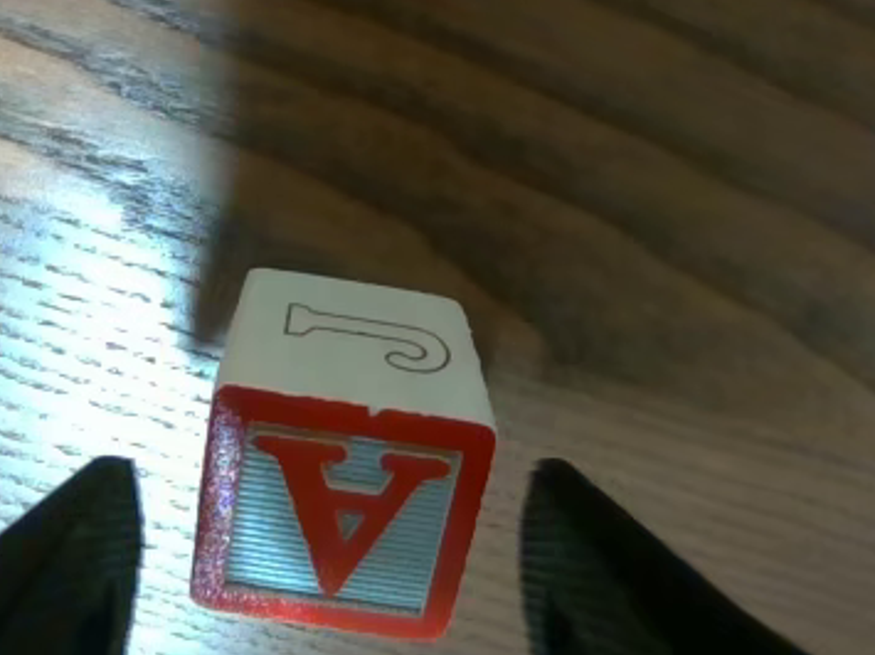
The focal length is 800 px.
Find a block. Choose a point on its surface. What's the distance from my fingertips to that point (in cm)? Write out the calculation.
Where the fingertips would meet: pixel (316, 499), depth ≈ 9.5 cm
Block: pixel (348, 459), depth ≈ 8.1 cm
Ahead = object depth - fingertip depth = 8.1 - 9.5 = -1.4 cm
Right of the fingertips ≈ 0.3 cm
Down from the fingertips ≈ -0.9 cm
Total distance = sqrt(ahead^2 + right^2 + down^2) = sqrt((-1.4)^2 + 0.3^2 + (-0.9)^2) = 1.7 cm
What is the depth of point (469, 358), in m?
0.092
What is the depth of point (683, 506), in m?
0.119
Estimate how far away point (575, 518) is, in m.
0.076
